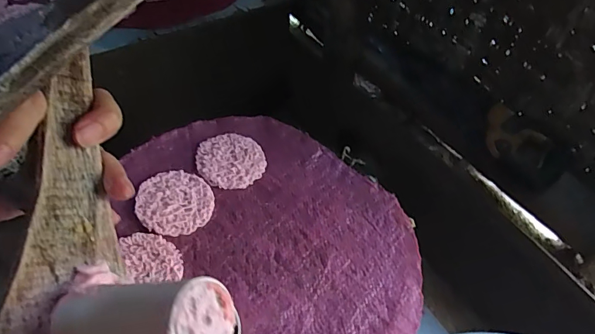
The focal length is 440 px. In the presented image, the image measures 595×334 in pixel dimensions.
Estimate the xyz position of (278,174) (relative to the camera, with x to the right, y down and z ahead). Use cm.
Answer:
(-2.2, 0.8, 51.0)

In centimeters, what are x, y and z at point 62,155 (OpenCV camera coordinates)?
(-11.9, -0.6, 22.0)

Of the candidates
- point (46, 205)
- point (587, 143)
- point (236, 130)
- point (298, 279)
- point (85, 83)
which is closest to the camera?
point (46, 205)

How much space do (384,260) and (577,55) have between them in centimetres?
39.6

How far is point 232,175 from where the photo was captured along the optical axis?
1.635 feet

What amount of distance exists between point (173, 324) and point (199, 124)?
410 mm

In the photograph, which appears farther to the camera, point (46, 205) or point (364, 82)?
point (364, 82)

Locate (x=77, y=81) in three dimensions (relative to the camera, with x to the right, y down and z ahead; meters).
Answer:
(-0.118, -0.046, 0.233)

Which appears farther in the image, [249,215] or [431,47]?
[431,47]

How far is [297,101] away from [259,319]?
49.2cm

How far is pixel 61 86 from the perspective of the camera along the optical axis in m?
0.227

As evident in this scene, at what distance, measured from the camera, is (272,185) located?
19.71 inches

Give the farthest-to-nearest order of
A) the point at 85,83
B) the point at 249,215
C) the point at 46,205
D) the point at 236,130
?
the point at 236,130
the point at 249,215
the point at 85,83
the point at 46,205

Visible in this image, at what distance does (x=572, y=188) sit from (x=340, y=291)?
39.6 centimetres

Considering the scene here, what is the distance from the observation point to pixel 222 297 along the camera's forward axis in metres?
0.172

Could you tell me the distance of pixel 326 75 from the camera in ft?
2.613

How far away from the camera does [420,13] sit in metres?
0.770

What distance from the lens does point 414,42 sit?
806 mm

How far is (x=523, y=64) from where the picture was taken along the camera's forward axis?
25.37 inches

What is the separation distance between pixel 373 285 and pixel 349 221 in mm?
77

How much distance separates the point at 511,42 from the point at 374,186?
343 millimetres

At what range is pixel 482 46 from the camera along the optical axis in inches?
27.44

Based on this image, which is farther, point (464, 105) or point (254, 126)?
point (464, 105)
